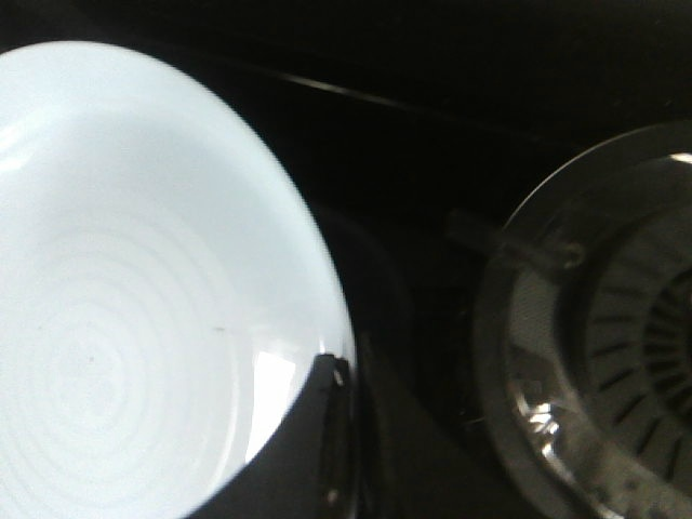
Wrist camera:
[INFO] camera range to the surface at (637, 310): 0.18 m
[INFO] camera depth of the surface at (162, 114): 0.14 m
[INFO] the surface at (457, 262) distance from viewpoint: 0.22 m
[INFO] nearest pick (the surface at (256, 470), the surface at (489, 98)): The surface at (256, 470)
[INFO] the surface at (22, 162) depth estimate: 0.16 m
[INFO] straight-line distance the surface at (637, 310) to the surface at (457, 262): 0.07 m
